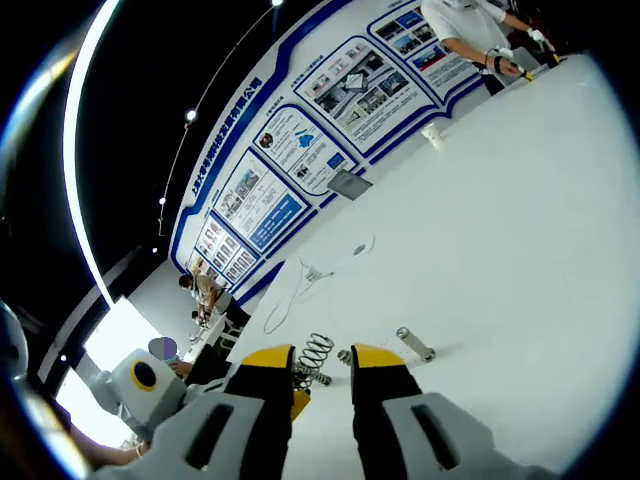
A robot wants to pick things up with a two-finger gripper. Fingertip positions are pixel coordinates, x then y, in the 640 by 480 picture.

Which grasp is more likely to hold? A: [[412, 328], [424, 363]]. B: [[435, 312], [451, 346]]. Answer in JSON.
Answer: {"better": "A", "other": "misses"}

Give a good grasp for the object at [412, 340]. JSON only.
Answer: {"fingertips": [[398, 353], [435, 335]]}

